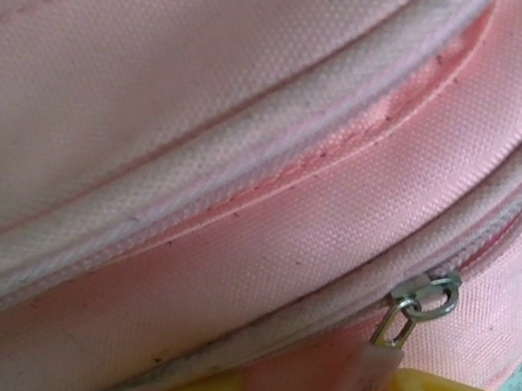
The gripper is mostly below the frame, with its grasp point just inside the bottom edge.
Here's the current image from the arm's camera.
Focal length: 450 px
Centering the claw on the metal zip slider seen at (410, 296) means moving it 15mm to the right and 29mm up.
